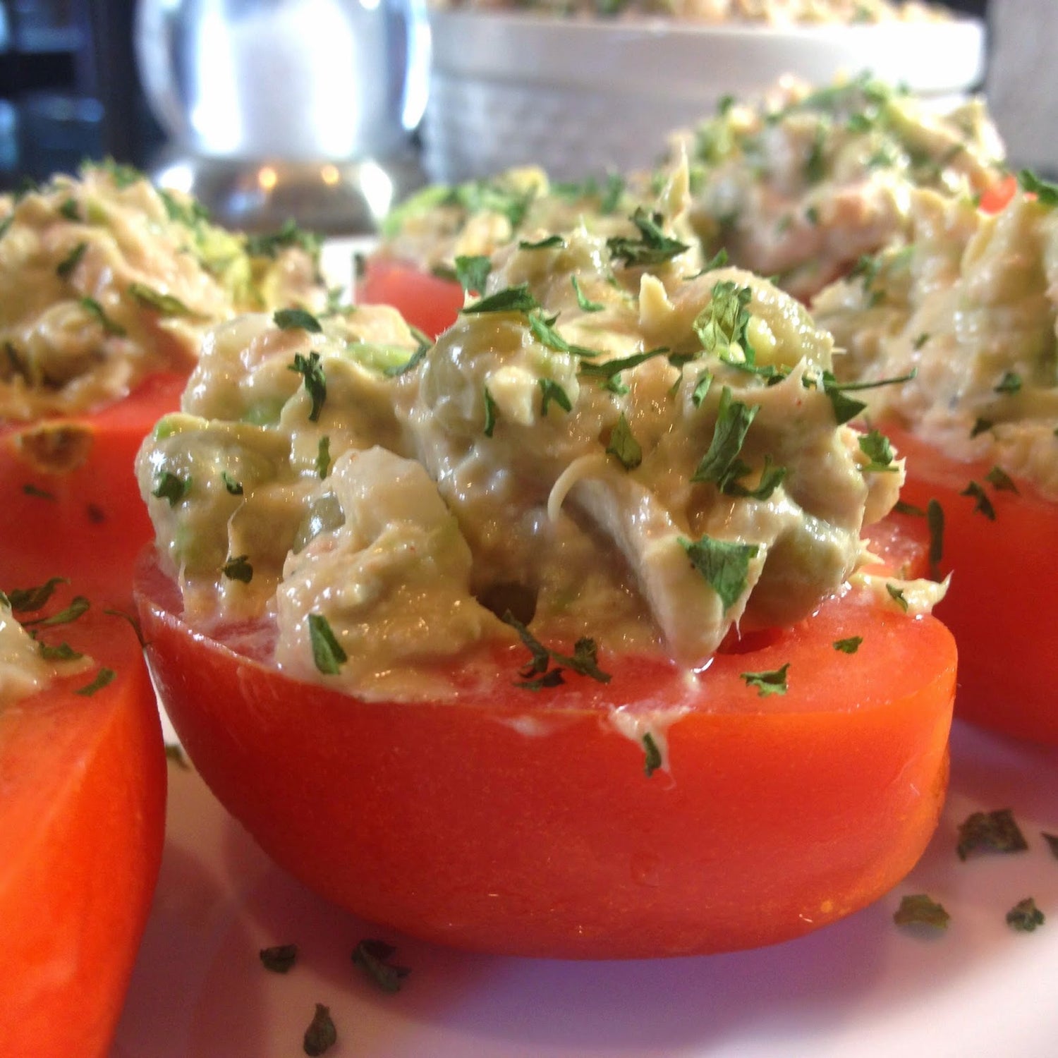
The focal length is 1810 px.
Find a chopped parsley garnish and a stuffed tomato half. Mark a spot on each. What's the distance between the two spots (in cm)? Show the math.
Chopped parsley garnish: pixel (548, 655), depth ~ 13.4 cm
Stuffed tomato half: pixel (550, 607), depth ~ 13.7 cm
Gap across the image ~ 0.3 cm
Depth gap = 13.7 - 13.4 = 0.3 cm
Straight-line distance = sqrt(gap across the image**2 + depth gap**2) = sqrt(0.3**2 + 0.3**2) = 0.4 cm
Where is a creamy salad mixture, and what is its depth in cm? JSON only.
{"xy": [518, 467], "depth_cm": 13.7}
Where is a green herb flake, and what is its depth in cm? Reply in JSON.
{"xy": [935, 535], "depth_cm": 16.5}
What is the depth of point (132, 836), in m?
0.135
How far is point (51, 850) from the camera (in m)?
0.124
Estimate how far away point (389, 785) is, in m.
0.137
